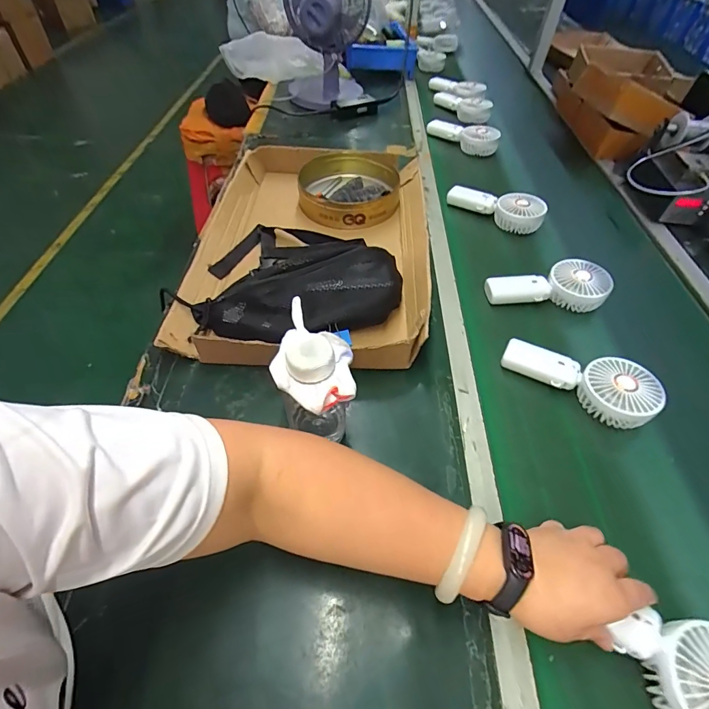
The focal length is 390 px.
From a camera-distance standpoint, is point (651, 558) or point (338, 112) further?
point (338, 112)

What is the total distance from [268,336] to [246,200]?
14.61 inches

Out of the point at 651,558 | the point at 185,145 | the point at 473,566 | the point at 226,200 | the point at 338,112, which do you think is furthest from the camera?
the point at 185,145

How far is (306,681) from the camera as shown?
320mm

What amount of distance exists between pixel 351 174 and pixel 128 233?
4.533 feet

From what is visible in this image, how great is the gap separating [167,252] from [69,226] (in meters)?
0.395

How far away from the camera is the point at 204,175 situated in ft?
4.453

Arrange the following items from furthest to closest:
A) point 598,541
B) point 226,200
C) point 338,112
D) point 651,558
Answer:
1. point 338,112
2. point 226,200
3. point 651,558
4. point 598,541

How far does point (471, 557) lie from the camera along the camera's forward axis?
0.288 meters

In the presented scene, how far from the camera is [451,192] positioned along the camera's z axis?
30.64 inches

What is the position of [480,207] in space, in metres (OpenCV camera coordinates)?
(0.242, -0.284, 0.760)

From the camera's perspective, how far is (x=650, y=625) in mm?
320

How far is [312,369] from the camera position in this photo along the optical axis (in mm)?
340

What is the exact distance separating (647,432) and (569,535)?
0.236 m

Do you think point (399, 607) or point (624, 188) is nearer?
point (399, 607)

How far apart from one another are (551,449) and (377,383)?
0.754 feet

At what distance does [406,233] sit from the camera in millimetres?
703

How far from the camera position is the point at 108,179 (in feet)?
5.993

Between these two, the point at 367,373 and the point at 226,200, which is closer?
the point at 367,373

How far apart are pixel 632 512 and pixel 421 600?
0.258 m

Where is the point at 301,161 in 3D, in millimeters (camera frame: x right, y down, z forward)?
(-105, -382, 780)

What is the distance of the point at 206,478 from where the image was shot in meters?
0.247

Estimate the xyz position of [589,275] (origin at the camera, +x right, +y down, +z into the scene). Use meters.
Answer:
(0.360, -0.121, 0.602)
